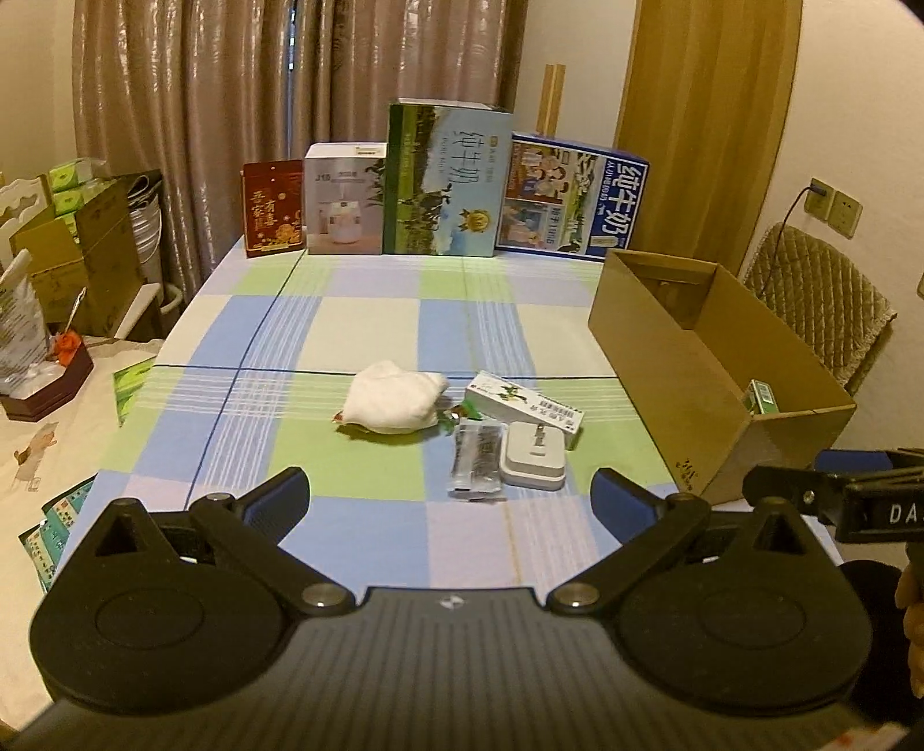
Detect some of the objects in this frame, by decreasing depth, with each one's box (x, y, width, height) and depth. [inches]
blue milk carton box: [497, 133, 152, 127]; 29.3 in
blue milk carton box: [382, 99, 130, 157]; 25.7 in
white rectangular box: [303, 143, 83, 111]; 25.5 in
red box: [241, 159, 64, 99]; 25.3 in
white rectangular box: [466, 371, 118, 77]; 17.7 in
small green box: [743, 380, 37, 34]; 17.2 in
open cardboard box: [588, 251, 268, 253]; 15.3 in
clear plastic packet: [448, 419, 56, 81]; 14.7 in

